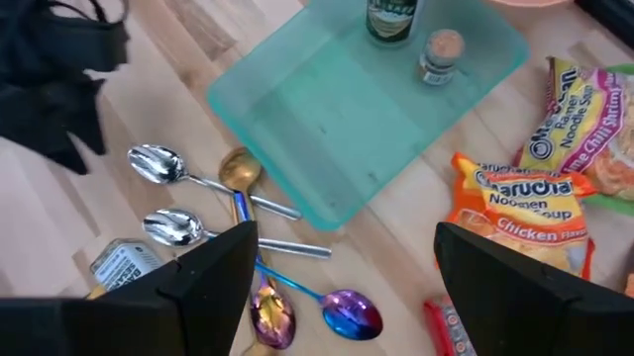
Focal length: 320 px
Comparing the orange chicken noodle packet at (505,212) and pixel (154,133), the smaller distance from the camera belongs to the orange chicken noodle packet at (505,212).
